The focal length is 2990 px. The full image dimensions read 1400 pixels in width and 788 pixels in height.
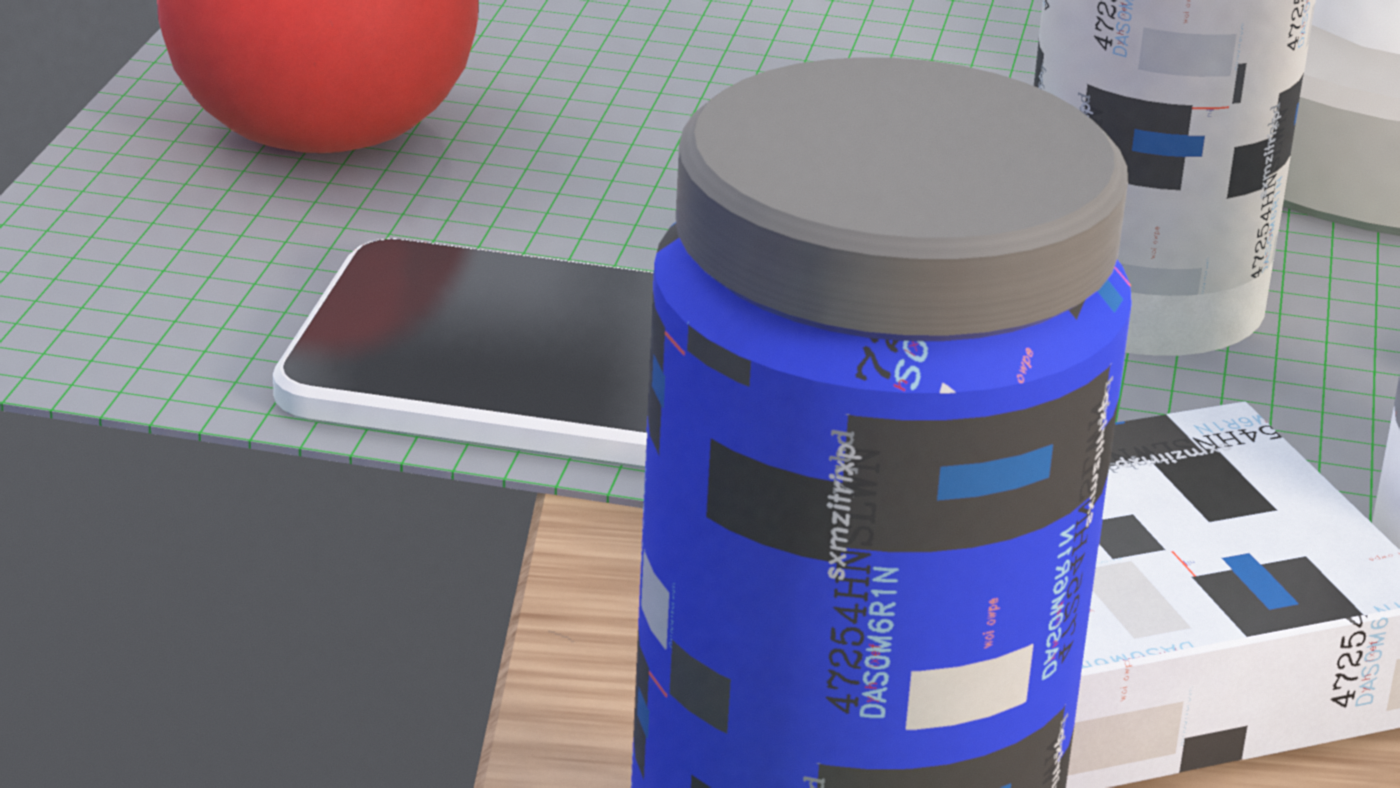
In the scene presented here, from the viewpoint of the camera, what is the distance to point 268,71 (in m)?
0.688

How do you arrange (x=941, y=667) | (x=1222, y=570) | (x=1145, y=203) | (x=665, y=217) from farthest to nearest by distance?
1. (x=665, y=217)
2. (x=1145, y=203)
3. (x=1222, y=570)
4. (x=941, y=667)

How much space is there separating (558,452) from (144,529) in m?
1.417

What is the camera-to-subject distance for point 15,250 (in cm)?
67.6

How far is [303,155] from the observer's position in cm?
72.5

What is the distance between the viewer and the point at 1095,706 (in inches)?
20.07

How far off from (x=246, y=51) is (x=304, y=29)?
15 millimetres

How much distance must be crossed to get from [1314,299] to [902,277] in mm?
327

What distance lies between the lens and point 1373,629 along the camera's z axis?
525 millimetres

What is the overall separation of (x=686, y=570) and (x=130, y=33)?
7.713 ft

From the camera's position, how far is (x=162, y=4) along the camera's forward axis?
703 mm

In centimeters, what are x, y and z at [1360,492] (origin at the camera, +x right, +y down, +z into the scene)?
(13.5, 2.0, 61.2)

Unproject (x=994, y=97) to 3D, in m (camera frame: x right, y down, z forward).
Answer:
(0.041, -0.041, 0.416)

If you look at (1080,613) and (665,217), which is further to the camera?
(665,217)

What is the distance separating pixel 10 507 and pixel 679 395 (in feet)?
5.440

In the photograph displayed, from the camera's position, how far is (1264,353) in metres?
0.661

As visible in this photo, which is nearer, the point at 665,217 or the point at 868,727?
the point at 868,727

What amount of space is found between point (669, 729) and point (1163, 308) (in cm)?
25.5

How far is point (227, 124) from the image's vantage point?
2.334 ft

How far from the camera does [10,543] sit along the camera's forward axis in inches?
77.10

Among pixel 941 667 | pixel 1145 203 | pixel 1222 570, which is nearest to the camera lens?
pixel 941 667

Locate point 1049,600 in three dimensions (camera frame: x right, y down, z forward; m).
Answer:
(0.048, 0.028, 0.412)

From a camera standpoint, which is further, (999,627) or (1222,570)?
(1222,570)
